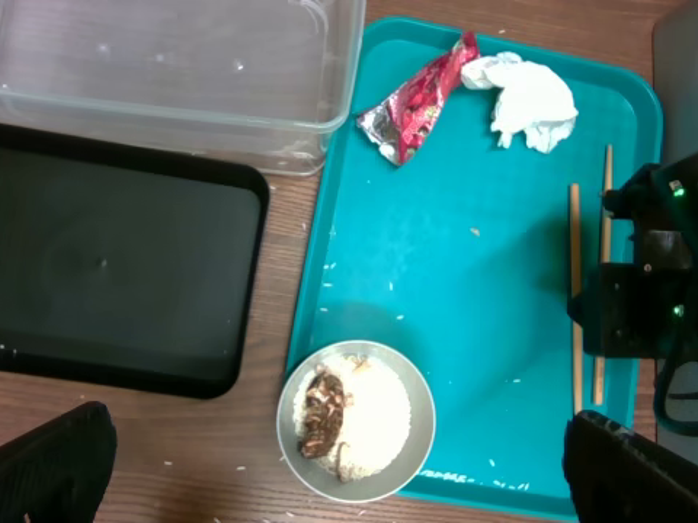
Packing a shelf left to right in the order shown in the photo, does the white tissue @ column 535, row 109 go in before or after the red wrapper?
After
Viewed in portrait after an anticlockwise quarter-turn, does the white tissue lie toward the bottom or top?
Top
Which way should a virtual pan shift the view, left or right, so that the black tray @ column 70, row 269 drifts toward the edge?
Right
